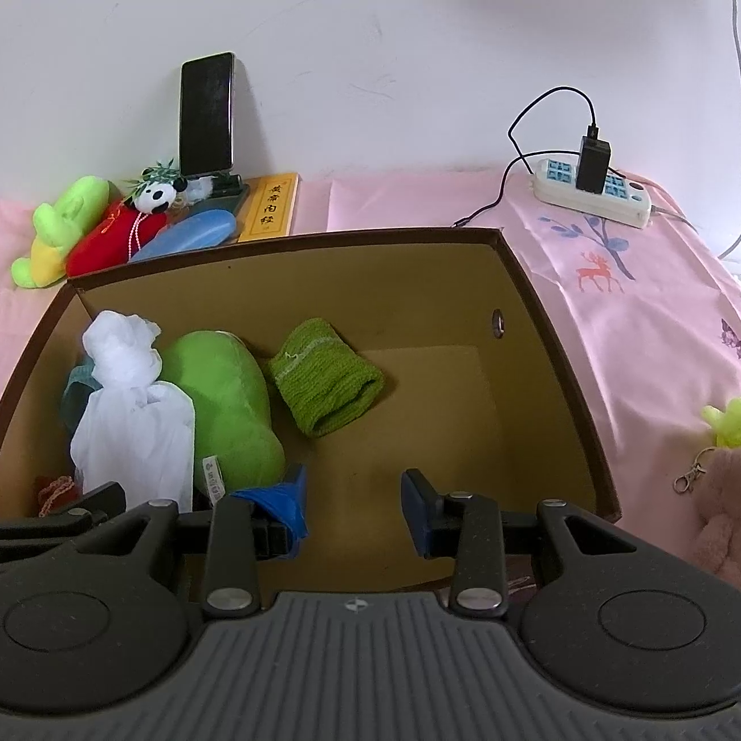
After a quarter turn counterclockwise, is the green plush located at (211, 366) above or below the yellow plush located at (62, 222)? above
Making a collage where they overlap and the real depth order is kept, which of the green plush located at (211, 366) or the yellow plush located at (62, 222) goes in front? the green plush
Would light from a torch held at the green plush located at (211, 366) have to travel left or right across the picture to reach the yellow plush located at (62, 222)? left
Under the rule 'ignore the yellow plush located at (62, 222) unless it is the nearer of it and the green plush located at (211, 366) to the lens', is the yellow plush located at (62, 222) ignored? yes
